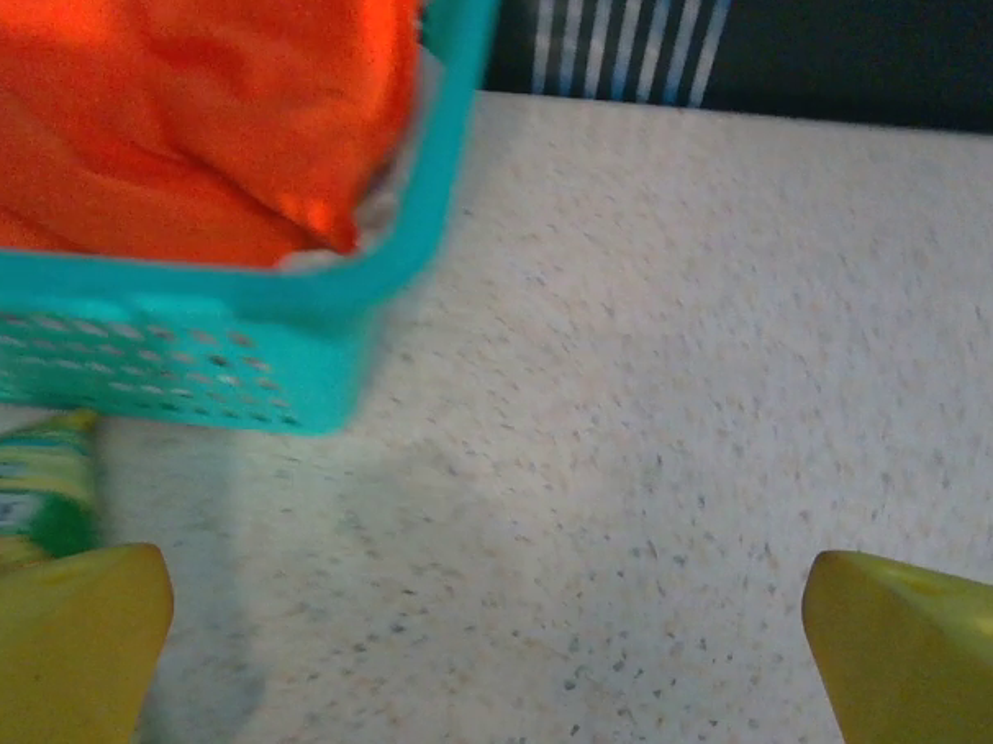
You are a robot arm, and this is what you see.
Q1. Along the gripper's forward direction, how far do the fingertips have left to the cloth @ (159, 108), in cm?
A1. 18.3 cm or so.

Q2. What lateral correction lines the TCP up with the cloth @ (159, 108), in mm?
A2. Maybe 123 mm to the left.

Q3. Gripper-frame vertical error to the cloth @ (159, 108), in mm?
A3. It's 45 mm up.

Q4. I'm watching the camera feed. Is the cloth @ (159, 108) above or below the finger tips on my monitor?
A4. In the shot, the cloth @ (159, 108) is above the finger tips.

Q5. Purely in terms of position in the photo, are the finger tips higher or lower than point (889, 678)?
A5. The finger tips are higher in the photo.

